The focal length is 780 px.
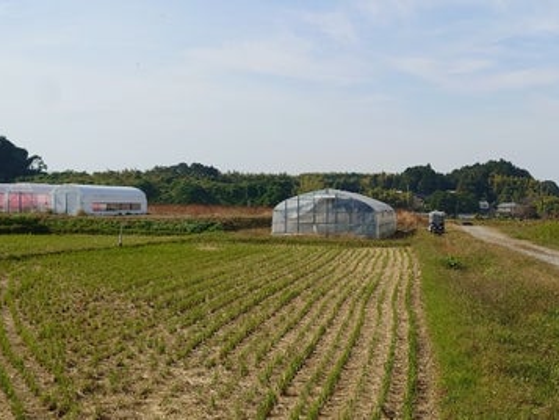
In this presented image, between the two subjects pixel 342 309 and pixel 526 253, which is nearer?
pixel 342 309

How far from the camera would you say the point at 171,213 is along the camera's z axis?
56.4 m

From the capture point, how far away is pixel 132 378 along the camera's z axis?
8531 millimetres

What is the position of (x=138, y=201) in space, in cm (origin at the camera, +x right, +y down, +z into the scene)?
(-1065, -66, 6109)

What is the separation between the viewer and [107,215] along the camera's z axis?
173 ft

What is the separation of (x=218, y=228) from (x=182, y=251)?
15.0m

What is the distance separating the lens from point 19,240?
32.9m

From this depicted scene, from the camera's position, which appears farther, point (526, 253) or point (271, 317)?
point (526, 253)

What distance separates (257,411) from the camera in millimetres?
7033

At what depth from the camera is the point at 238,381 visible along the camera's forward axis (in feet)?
27.3

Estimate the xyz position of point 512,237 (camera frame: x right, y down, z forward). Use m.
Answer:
(13.28, 1.56, 43.30)

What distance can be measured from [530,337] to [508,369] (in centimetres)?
210

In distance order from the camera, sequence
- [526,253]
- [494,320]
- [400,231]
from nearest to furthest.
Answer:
[494,320]
[526,253]
[400,231]

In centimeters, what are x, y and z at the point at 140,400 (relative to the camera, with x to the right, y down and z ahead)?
(-131, 181, 760)

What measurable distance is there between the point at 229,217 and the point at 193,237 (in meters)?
10.8

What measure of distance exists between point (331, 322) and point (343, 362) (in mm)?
3428

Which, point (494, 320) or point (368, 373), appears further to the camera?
point (494, 320)

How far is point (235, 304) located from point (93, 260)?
10.1 meters

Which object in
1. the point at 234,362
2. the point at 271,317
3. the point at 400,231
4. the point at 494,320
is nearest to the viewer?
the point at 234,362

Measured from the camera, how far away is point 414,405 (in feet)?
23.4

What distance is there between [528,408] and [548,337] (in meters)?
3.87

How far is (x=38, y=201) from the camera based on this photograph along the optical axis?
5464 cm

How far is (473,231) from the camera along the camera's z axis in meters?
52.5
